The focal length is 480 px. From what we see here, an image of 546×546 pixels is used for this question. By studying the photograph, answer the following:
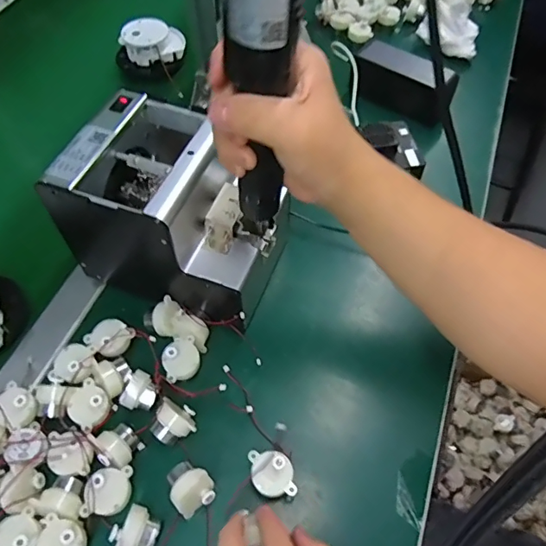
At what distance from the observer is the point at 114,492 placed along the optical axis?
367mm

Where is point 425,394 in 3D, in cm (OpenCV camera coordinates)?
(13.9, 11.1, 43.8)

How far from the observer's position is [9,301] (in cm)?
46.8

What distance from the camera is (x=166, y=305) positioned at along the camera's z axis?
44.3cm

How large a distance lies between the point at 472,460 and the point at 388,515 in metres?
0.60

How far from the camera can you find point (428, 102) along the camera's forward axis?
588 millimetres

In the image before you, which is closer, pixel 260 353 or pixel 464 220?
pixel 464 220

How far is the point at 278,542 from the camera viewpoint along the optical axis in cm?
31.5

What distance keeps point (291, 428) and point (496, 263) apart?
21.4 centimetres

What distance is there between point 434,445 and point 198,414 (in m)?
0.20

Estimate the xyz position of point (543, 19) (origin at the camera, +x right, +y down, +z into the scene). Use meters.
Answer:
(0.629, -0.589, 1.116)

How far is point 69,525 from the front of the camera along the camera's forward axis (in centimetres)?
35.2

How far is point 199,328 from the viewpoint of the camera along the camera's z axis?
1.436 feet

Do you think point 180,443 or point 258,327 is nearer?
point 180,443

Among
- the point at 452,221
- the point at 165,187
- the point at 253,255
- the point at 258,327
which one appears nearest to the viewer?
the point at 452,221

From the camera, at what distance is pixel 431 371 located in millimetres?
447

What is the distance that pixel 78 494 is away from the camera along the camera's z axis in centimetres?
37.0

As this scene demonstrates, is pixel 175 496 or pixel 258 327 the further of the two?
pixel 258 327

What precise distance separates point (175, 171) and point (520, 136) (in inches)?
50.01

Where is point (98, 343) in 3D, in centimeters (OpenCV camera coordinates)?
(-15.6, 6.3, 43.1)

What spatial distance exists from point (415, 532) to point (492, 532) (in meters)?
0.18

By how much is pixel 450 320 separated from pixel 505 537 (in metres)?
0.28

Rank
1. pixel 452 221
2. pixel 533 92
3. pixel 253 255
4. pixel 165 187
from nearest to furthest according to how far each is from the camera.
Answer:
pixel 452 221
pixel 165 187
pixel 253 255
pixel 533 92
